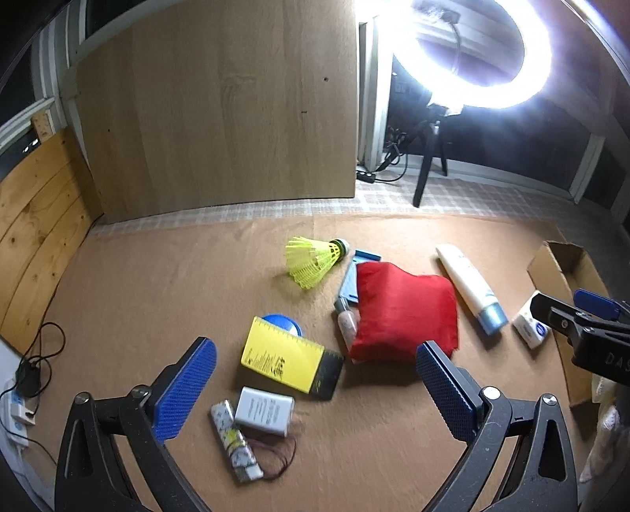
**What's the depth to the yellow-and-black box at (x=289, y=360)? No need to be exact.**
0.22 m

**Distance of the blue cap at (x=492, y=318) from the lens? No need to be exact.**
0.23 m

**Tell me the distance between the camera and the small bottle at (x=347, y=325). No need to be exact.**
0.24 m

**What distance separates the yellow shuttlecock at (x=313, y=258) from the camera? No need to be exact.**
0.28 m

**How far does the camera sit from the spot at (x=250, y=121)? No need to be exact.**
0.33 m

**Now determine: the blue lid at (x=282, y=321) or the red pouch at (x=404, y=313), which is farther from the camera?**
the blue lid

**Give me the depth of the white charger at (x=265, y=410). No need to be exact.**
0.19 m

**Camera distance of the spot at (x=264, y=438)? No need to be exact.**
0.19 m

